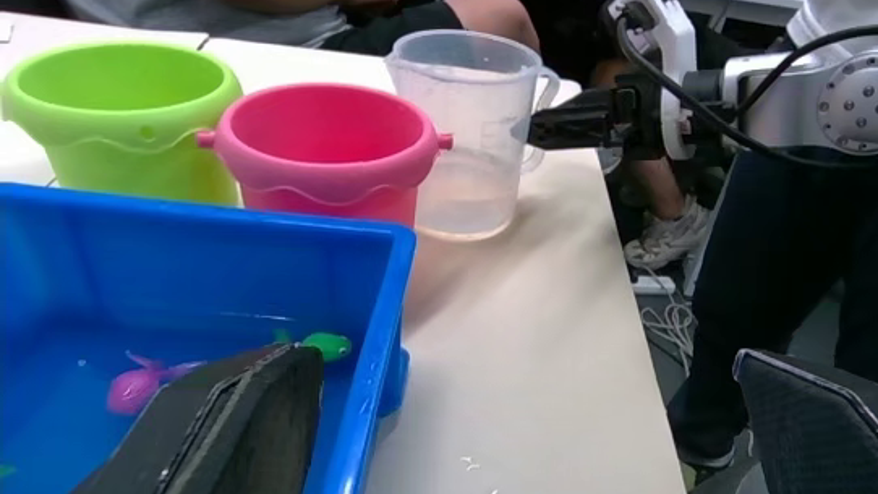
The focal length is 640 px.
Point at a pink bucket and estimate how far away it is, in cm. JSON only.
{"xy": [318, 149], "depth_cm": 38.3}
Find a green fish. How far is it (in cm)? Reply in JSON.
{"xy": [336, 349], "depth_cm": 30.5}
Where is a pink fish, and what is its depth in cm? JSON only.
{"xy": [135, 386], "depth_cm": 27.8}
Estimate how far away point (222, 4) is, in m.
0.89
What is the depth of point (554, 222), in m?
0.46
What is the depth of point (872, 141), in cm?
36.2
